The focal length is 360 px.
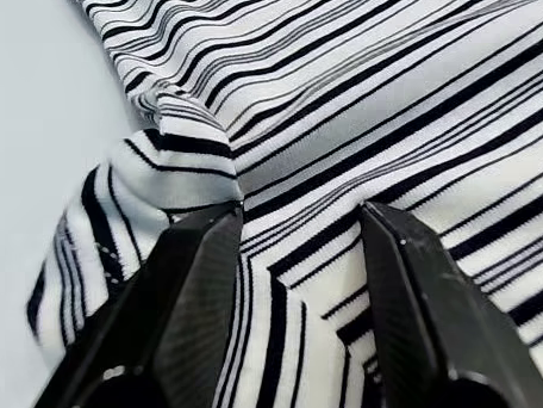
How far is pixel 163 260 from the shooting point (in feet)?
0.228

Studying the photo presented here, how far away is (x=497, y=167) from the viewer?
0.085 meters

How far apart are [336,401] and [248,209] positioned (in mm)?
54

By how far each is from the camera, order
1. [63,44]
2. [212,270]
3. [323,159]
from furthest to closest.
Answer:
[63,44] > [323,159] > [212,270]

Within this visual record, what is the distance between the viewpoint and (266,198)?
107 millimetres

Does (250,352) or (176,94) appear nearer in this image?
(250,352)

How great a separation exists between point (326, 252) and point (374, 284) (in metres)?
0.019

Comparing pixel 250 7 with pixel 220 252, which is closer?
pixel 220 252

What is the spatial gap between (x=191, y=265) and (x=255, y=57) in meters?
0.088

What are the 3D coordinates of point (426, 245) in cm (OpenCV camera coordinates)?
(3.0, 0.8, 6.6)

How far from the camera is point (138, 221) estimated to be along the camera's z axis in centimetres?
10.1

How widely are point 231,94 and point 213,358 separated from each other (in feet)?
0.270

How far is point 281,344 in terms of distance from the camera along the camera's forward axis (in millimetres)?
87

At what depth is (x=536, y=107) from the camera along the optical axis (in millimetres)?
89

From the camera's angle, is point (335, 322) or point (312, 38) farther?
point (312, 38)

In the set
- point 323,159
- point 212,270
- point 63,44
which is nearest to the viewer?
point 212,270

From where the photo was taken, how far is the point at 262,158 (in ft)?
0.360

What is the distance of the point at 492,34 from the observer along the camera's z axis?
0.329 ft

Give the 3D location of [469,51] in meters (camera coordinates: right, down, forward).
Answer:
(0.059, -0.046, 0.101)

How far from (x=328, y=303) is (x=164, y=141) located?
6.3cm

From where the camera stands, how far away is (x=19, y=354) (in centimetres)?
10.3

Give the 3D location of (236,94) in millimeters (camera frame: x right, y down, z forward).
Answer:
(-11, -36, 120)
